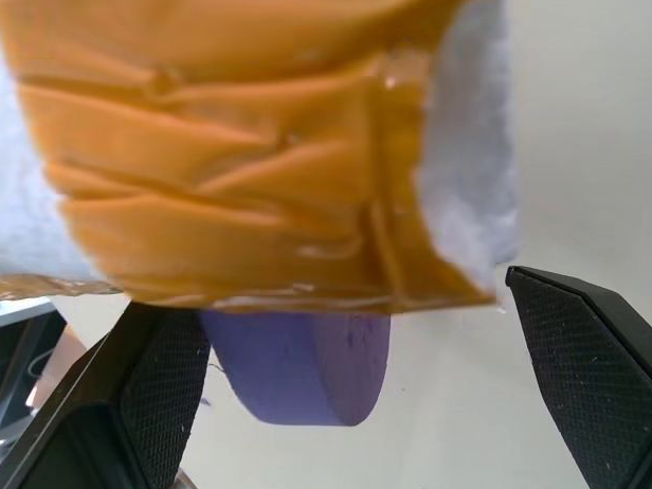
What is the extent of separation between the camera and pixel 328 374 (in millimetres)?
80

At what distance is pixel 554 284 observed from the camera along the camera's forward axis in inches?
3.27

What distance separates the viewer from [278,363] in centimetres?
7.7

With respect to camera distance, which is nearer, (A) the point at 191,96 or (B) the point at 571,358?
(A) the point at 191,96

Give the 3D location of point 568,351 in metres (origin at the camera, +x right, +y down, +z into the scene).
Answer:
(0.045, 0.020, 0.077)

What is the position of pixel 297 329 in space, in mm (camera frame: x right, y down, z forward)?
(-5, 15, 73)

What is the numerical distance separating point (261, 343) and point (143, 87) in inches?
1.82

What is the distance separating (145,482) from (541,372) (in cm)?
7.8

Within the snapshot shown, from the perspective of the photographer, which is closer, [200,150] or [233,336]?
[200,150]

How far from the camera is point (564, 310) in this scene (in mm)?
79

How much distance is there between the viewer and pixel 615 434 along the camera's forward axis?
65 millimetres

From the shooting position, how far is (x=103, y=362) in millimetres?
63

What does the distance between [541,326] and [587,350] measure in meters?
0.016

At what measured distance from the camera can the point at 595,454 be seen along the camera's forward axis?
69mm

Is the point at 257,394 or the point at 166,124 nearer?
the point at 166,124

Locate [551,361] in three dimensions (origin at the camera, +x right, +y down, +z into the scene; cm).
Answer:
(4.5, 2.4, 8.3)

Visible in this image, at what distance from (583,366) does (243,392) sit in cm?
6.3

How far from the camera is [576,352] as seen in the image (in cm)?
7.5

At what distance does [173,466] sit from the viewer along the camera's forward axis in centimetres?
7.2
